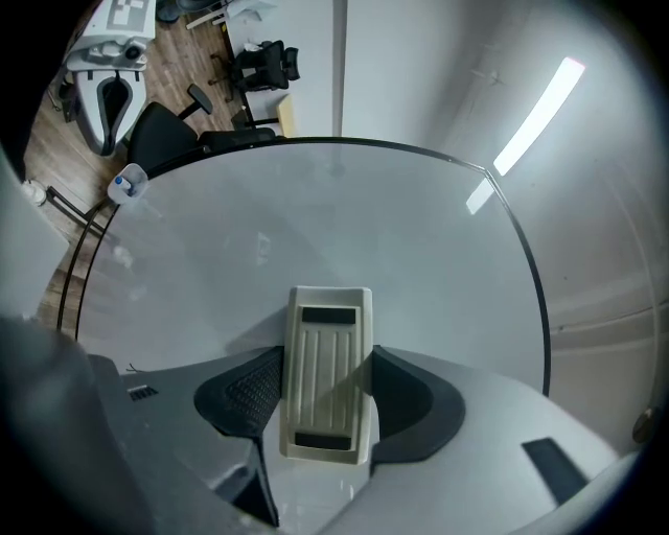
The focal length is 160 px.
the whiteboard seen at (328, 376) observed depth ... 7.7 cm
distance from camera to the spot at pixel (315, 380) ... 7.6 cm
range to the spot at pixel (435, 317) ... 12.1 cm
farther from camera (the spot at pixel (432, 301) vs the spot at pixel (303, 191)) ... The spot at pixel (303, 191)
distance to the spot at pixel (256, 180) minus distance to the spot at pixel (386, 238) ... 3.4 cm
the spot at pixel (332, 266) observed depth ... 13.8 cm
the whiteboard seen at (328, 376) to the spot at pixel (256, 180) straight line ... 22.9 cm
